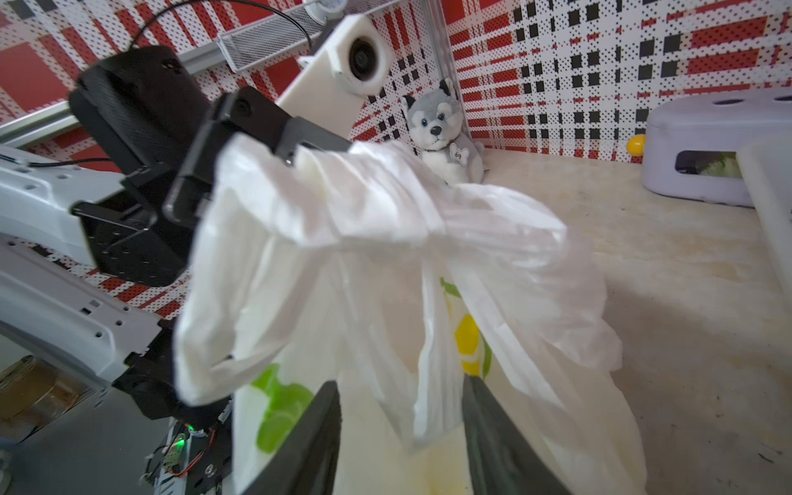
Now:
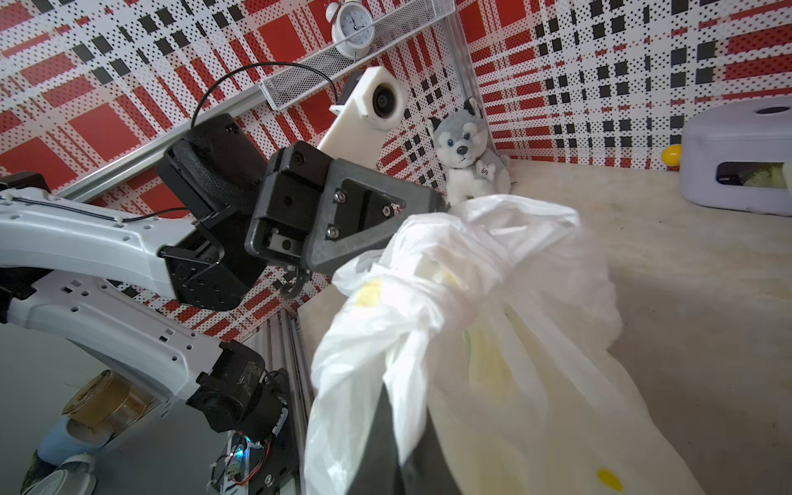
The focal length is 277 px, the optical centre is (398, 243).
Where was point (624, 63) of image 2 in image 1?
[596, 53]
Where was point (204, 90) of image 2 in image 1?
[152, 42]
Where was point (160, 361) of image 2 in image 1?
[80, 336]
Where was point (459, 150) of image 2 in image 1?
[433, 130]
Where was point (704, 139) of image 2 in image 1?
[667, 127]
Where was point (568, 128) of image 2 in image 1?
[541, 118]
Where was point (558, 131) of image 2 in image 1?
[532, 121]
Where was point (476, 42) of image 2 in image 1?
[455, 23]
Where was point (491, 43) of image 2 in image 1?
[470, 26]
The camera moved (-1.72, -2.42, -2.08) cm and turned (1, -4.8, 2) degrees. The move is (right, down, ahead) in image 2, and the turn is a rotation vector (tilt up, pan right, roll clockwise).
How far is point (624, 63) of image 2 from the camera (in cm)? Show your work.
Same point in image 1: (596, 53)
Lens distortion: small, but non-square pixels can throw off triangulation
Depth ≈ 49.4 cm
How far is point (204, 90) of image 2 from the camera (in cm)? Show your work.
Same point in image 1: (152, 42)
Lens distortion: small, but non-square pixels can throw off triangulation
Depth ≈ 54.8 cm
